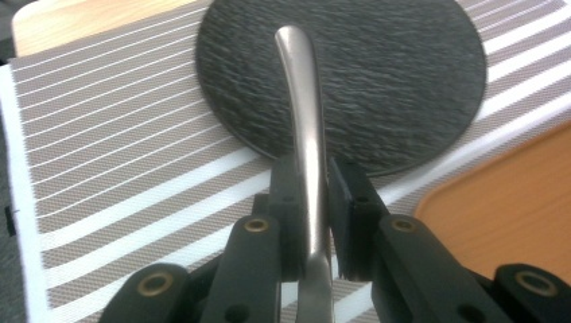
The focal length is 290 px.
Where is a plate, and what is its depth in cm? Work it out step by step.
Pixel: (377, 74)
Endpoints: (202, 88), (485, 88)
Size in pixels = 485 - 202 = 283 px
True size ≈ 19.1 cm
Distance = focal length · true size / size in pixels = 290 · 19.1 / 283 = 19.6 cm
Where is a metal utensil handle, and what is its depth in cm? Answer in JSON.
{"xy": [306, 135], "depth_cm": 9.4}
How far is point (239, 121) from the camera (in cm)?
18.7
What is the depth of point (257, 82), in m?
0.209
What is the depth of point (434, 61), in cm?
21.5
